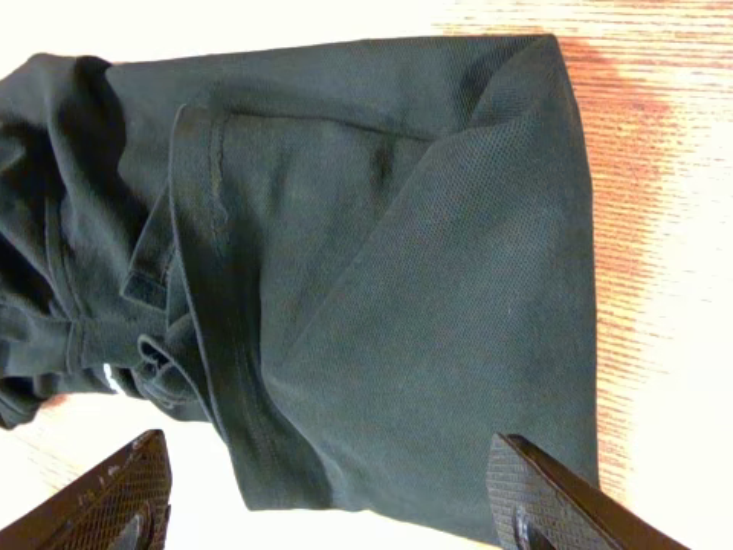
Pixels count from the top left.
**Given the spot at <461, 517> and the spot at <145, 410>, return the one closer to the camera. Answer in a sentence.**
The spot at <461, 517> is in front.

**Out of the spot at <138, 489> and the spot at <258, 297>, which is closer in? Answer in a sentence.**
The spot at <138, 489> is nearer.

**Where along the depth axis is the spot at <96, 249>, counting from the camera? Tell me briefly.**
Close to 20.2cm.

**How far from the camera would you say the spot at <182, 310> is? Answer in a sentence.**
The camera is 19.2cm from the spot at <182, 310>.

**Report the depth value at the spot at <344, 466>. Tell me briefly.**
Estimated at 19.2cm.

